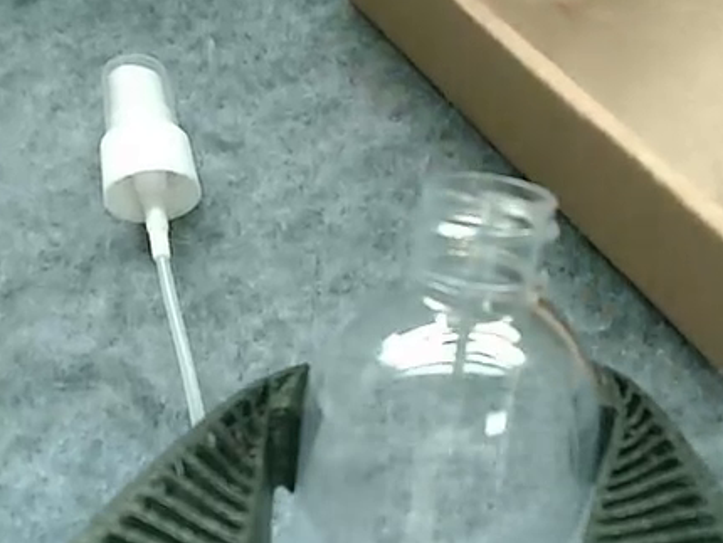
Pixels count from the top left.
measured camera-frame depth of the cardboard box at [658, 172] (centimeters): 14.7
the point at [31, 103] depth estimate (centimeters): 22.1
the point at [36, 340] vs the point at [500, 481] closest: point at [500, 481]
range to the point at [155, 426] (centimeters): 17.9
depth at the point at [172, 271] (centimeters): 19.5
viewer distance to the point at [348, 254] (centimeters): 19.3
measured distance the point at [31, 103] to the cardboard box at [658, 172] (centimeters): 17.2
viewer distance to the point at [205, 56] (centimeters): 22.3
